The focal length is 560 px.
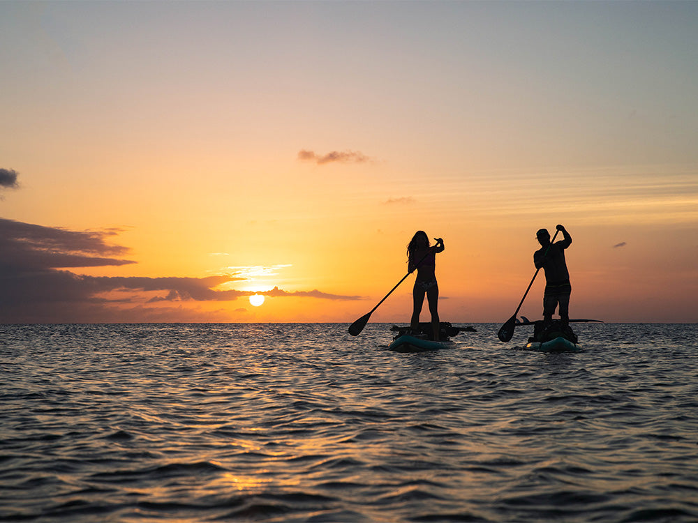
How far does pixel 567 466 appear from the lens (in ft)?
18.7

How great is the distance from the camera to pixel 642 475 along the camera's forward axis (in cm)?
547

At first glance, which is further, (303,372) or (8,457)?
(303,372)

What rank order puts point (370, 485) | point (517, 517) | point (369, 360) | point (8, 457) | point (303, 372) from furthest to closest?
1. point (369, 360)
2. point (303, 372)
3. point (8, 457)
4. point (370, 485)
5. point (517, 517)

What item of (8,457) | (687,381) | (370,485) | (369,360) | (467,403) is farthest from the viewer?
(369,360)

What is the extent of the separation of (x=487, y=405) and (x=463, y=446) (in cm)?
307

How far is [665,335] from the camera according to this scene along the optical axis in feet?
162

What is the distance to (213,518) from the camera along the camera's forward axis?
14.2ft

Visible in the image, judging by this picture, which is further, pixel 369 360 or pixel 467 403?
pixel 369 360

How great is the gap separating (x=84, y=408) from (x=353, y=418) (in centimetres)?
470

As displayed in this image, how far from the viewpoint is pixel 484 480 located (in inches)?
207

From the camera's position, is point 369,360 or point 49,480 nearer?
point 49,480

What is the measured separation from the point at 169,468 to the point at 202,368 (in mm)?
12172

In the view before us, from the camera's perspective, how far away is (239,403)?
33.4ft

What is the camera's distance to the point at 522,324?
23391mm

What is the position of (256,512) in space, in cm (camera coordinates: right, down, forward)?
(-73, 198, 444)

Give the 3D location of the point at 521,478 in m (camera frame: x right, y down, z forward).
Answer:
(1.62, 2.04, 5.31)

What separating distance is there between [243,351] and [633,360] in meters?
17.0

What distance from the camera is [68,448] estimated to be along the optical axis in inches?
264

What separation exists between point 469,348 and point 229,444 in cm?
1954

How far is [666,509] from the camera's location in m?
4.52

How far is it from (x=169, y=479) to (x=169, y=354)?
20.5 meters

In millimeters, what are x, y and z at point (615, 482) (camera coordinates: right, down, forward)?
(2463, 2050, 5207)
